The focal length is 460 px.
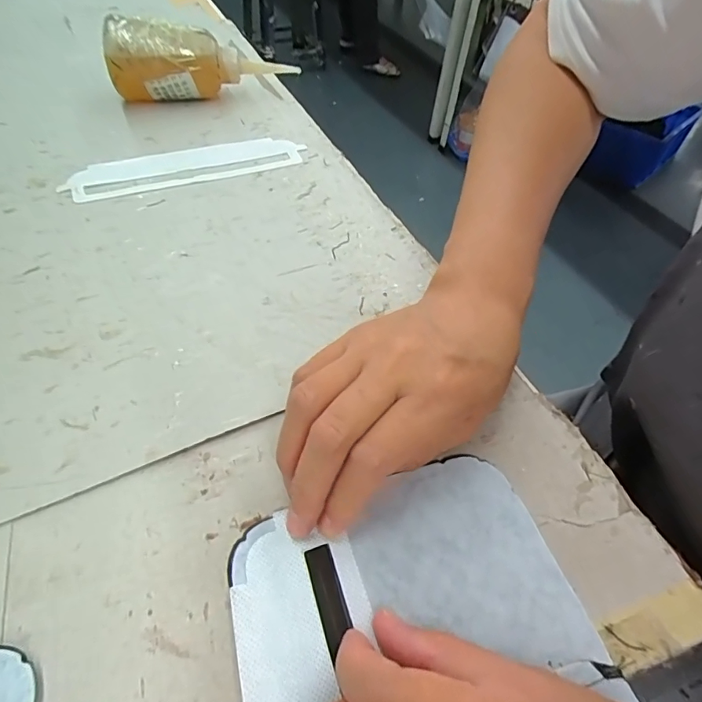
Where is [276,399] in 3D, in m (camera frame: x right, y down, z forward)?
(-0.039, 0.025, 0.237)

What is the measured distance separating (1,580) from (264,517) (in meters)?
0.104

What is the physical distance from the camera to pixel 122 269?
0.295 m

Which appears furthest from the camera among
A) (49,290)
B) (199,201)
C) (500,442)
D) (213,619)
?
(199,201)

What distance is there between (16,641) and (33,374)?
127mm

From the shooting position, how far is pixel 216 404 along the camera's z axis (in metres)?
0.234

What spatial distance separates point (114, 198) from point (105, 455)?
0.716ft

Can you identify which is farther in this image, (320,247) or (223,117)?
(223,117)

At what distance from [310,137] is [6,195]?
0.792 ft

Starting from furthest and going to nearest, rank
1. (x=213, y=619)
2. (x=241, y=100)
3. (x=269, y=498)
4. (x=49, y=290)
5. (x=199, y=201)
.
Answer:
(x=241, y=100)
(x=199, y=201)
(x=49, y=290)
(x=269, y=498)
(x=213, y=619)

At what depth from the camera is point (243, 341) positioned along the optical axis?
26.1 centimetres

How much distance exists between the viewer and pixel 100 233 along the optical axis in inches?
12.46

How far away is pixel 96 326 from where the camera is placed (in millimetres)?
265

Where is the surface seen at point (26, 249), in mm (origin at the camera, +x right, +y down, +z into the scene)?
(-216, -68, 305)

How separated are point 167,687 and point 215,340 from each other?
161 mm

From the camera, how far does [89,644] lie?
0.172 m

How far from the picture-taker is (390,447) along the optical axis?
0.179 meters

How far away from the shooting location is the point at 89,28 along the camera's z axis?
21.13 inches

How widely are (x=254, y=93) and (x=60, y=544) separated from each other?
43.0 cm

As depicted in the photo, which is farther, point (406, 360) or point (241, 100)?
point (241, 100)

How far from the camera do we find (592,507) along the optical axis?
210 mm

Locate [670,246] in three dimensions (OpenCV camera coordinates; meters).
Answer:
(0.974, -0.317, 1.397)
